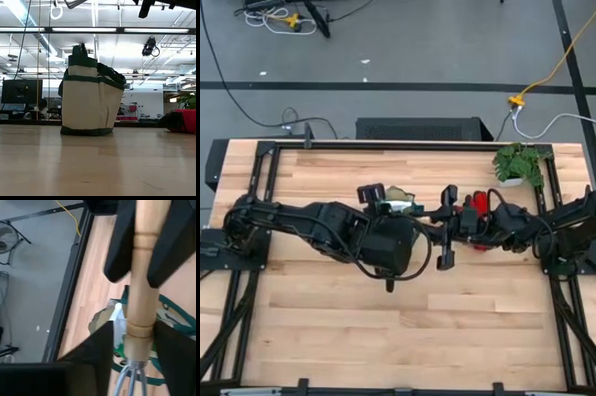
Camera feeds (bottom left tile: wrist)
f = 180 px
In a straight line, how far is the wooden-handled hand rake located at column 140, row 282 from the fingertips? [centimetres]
3.5
